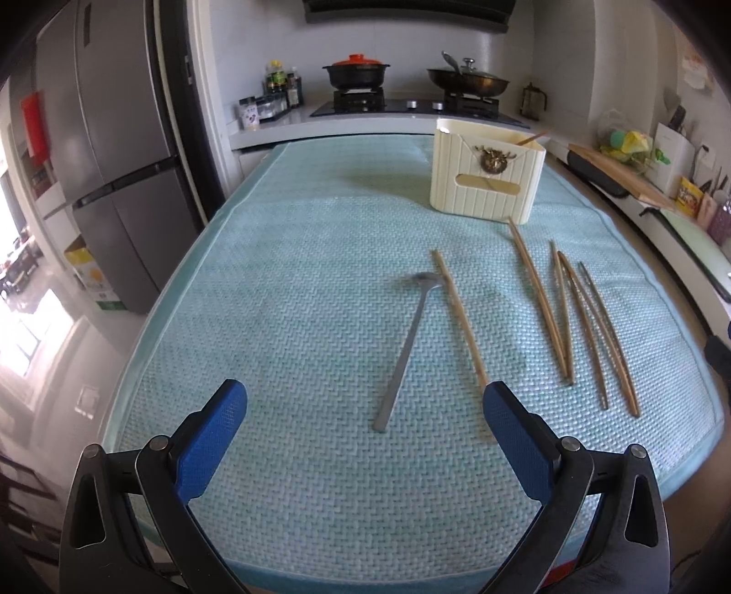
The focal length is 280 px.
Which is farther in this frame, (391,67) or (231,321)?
(391,67)

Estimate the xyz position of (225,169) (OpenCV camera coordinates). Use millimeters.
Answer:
(-433, -418, 739)

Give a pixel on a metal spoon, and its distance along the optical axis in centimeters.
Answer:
(407, 347), 24.1 centimeters

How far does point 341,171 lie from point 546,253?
16.09 inches

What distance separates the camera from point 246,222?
0.410 meters

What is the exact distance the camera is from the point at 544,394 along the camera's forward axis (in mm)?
196

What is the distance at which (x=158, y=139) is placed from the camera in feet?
2.047

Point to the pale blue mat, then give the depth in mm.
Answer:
[293,283], 305 mm

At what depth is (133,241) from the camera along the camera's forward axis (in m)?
0.925

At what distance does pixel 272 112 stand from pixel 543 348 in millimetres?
1026

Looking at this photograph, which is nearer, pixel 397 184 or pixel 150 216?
pixel 397 184

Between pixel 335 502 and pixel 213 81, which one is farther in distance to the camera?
pixel 213 81

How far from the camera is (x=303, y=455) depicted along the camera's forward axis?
17.8 centimetres

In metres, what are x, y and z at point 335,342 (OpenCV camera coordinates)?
(-0.025, 0.036, 0.249)

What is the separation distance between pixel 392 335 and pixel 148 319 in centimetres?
29.4

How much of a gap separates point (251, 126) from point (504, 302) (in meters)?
0.902

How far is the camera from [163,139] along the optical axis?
62.9cm

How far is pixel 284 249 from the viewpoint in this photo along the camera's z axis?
351 millimetres

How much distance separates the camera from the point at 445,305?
10.77 inches
